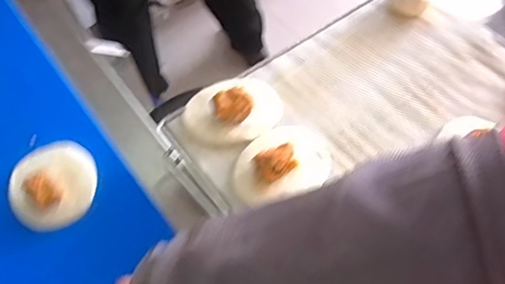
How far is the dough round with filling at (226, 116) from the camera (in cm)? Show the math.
Edges: (182, 112), (284, 112)
Real size ~ 11.0 cm
Size in pixels = 284 - 182 = 102 px
Focal length ~ 500 px
Distance from the camera = focal length * real size / size in pixels = 500 * 11.0 / 102 = 53.9 cm
